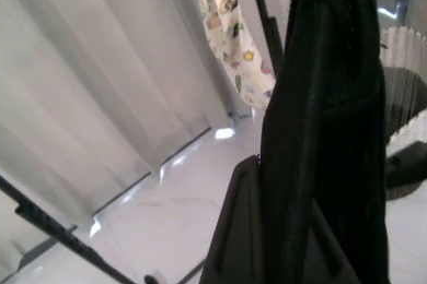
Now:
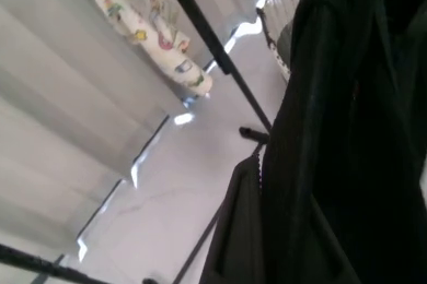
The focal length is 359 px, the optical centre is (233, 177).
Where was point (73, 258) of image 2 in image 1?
[85, 232]
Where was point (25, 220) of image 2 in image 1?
[53, 184]
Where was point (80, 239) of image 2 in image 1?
[96, 217]
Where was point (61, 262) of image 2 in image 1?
[74, 232]
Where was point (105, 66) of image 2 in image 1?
[171, 65]
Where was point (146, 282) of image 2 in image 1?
[147, 278]
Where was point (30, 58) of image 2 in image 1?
[108, 41]
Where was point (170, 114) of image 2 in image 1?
[213, 126]
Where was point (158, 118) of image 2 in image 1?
[201, 126]
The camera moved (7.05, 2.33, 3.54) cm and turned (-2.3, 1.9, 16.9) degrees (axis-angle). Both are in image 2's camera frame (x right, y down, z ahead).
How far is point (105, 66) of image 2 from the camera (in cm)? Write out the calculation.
Match in image 1: (171, 65)
Lens distortion: small
Corrected for the turn = (171, 65) rotated by (2.3, -1.9, -16.9) degrees = (125, 73)
Disparity in x = 125 - 105 = 20 px
Pixels from centre = 125 - 233 = -108 px
Depth = (focal length * move right - pixels from centre * move ahead) / disparity = (359 * 7.05 - (-108) * 3.54) / 20 = (2530.95 - (-382.32)) / 20 = 2913.27 / 20 = 145.7 cm
